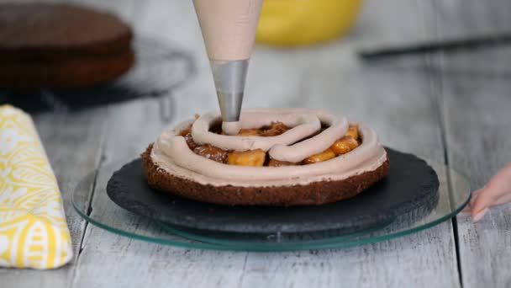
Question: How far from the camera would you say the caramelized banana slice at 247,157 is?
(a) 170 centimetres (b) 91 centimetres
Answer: b

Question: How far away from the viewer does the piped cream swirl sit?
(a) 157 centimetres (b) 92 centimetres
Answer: b

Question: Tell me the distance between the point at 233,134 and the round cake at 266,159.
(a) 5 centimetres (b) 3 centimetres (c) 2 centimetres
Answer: a

